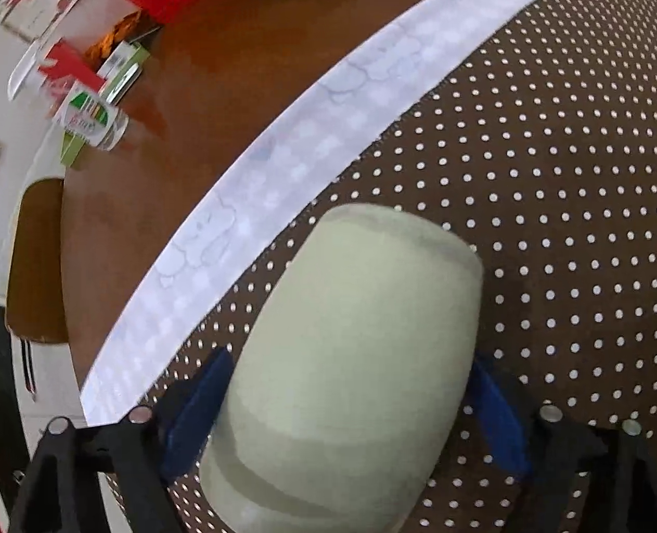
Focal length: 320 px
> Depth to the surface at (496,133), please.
approx. 0.137 m
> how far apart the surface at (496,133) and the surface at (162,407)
approx. 0.181 m
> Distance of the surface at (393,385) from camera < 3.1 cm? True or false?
false
